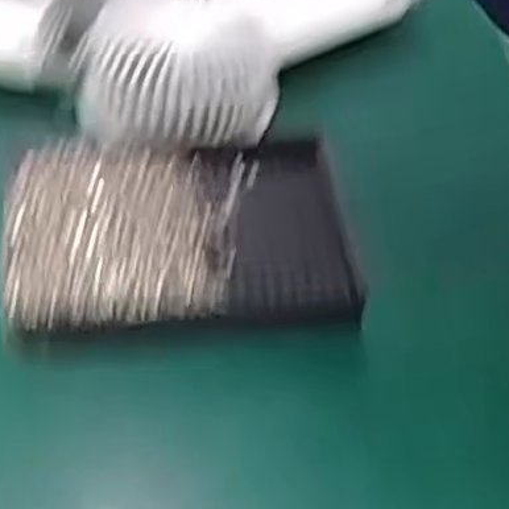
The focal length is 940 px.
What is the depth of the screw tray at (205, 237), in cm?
37.8
